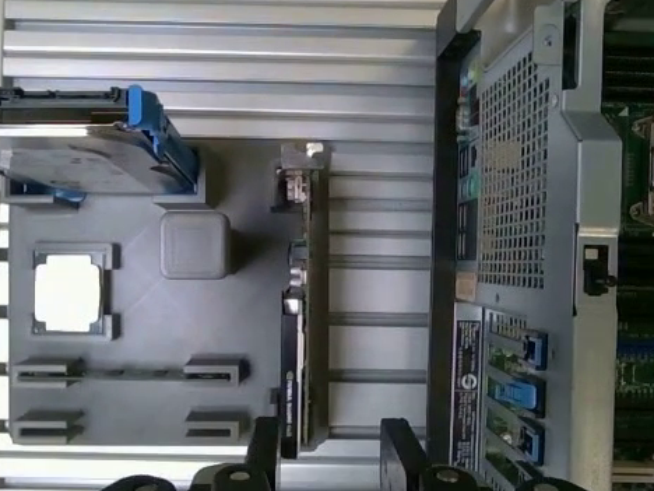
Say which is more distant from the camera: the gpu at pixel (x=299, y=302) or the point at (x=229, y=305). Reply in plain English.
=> Of the gpu at pixel (x=299, y=302) and the point at (x=229, y=305), the camera is farther from the point at (x=229, y=305).
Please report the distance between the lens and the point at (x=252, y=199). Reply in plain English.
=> From where the picture was taken, the point at (x=252, y=199) is about 37.2 cm away.
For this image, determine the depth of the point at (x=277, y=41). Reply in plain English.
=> Along the camera's viewing axis, the point at (x=277, y=41) is 38.3 cm out.
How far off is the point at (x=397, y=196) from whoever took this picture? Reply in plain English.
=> The estimated depth of the point at (x=397, y=196) from the camera is 38.5 cm.
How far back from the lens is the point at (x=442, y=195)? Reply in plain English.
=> The z-distance from the camera to the point at (x=442, y=195) is 36.7 cm.
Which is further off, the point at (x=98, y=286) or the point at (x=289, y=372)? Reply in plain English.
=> Seen from the camera, of the point at (x=98, y=286) and the point at (x=289, y=372) the further one is the point at (x=98, y=286).
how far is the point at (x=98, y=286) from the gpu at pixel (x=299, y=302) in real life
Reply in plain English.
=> Going straight from the gpu at pixel (x=299, y=302) to the point at (x=98, y=286) covers 14.1 cm.
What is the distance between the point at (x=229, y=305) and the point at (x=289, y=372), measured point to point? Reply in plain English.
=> The vector from the point at (x=229, y=305) to the point at (x=289, y=372) has a length of 8.9 cm.
